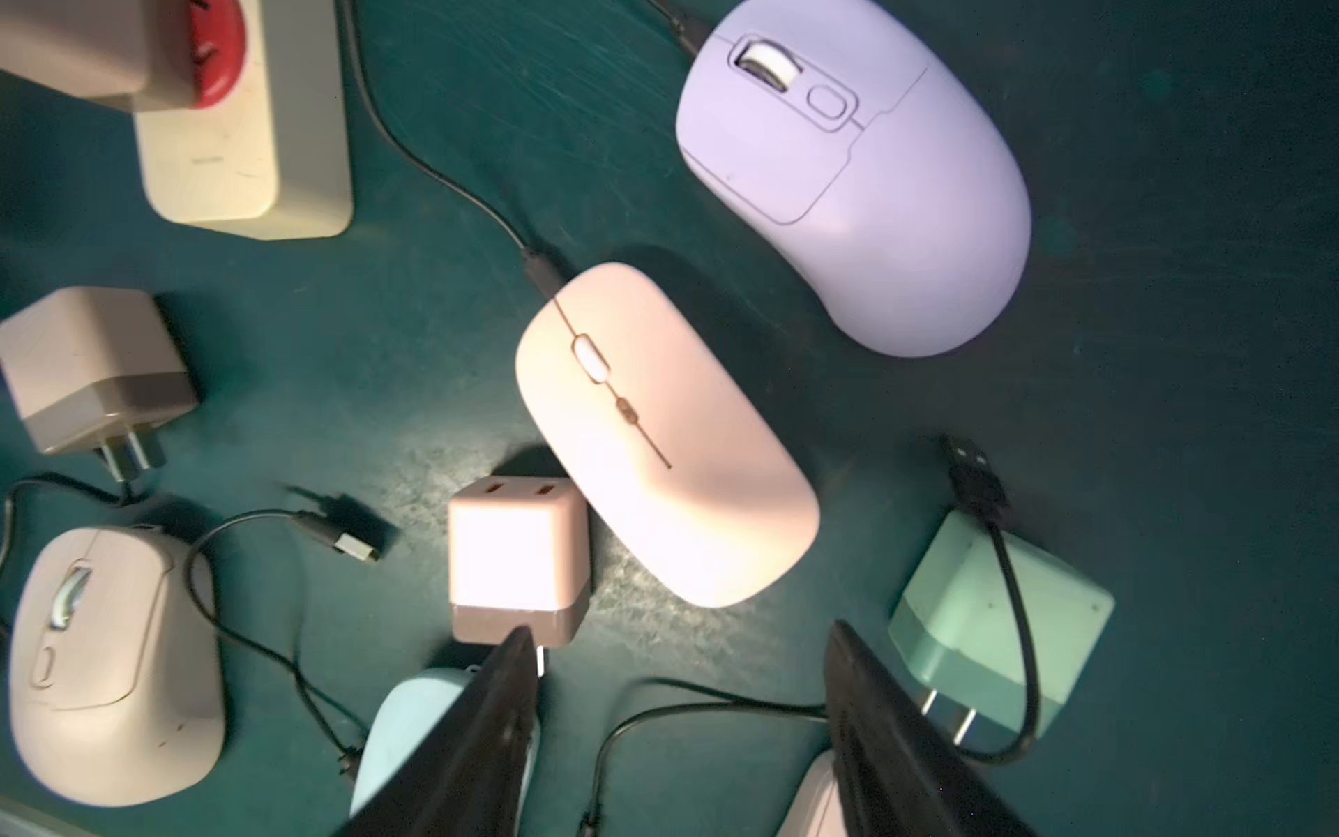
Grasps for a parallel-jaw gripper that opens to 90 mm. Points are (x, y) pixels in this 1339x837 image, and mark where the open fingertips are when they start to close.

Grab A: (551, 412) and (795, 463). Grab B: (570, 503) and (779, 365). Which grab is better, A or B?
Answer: B

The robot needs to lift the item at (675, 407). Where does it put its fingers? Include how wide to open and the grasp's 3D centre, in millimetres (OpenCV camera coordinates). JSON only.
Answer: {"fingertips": [[579, 504], [760, 352]], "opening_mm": 78, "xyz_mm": [-1, 10, 156]}

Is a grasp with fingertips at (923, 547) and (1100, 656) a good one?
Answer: Yes

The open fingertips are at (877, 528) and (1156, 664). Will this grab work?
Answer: Yes

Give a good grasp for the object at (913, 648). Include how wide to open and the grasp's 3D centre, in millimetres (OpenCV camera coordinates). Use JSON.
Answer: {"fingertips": [[898, 561], [1134, 625]], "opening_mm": 67, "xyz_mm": [101, 53, 137]}

